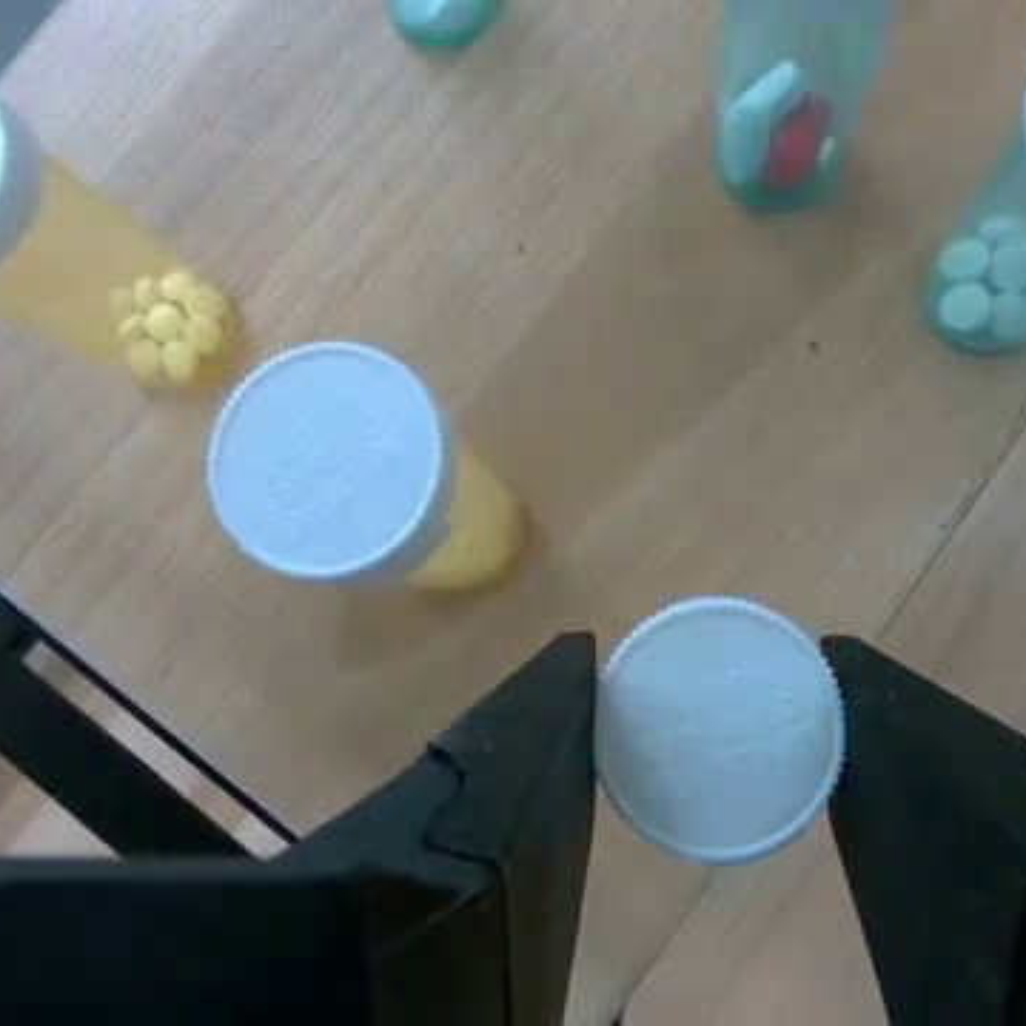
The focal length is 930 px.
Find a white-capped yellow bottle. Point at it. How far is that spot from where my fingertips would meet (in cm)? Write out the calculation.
Where the fingertips would meet: pixel (723, 682), depth ≈ 11.0 cm
White-capped yellow bottle: pixel (713, 731), depth ≈ 9.1 cm
Ahead = object depth - fingertip depth = 9.1 - 11.0 = -1.9 cm
Right of the fingertips ≈ -0.3 cm
Down from the fingertips ≈ 0.2 cm
Straight-line distance = √(ahead² + right² + down²) = √((-1.9)² + (-0.3)² + 0.2²) = 1.9 cm
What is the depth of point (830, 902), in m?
0.293
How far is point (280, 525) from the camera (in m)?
0.100
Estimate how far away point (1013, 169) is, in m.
0.116
